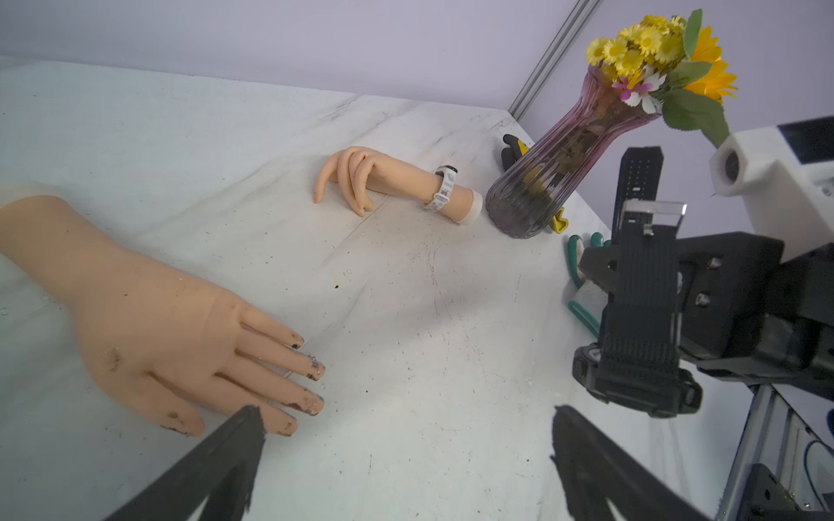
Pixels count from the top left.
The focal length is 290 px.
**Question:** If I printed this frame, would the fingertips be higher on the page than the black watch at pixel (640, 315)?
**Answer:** no

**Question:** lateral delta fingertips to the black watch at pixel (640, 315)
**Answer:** 13.2 cm to the right

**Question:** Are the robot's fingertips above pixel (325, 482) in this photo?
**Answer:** yes

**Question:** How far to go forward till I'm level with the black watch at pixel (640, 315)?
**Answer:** approximately 7.2 cm

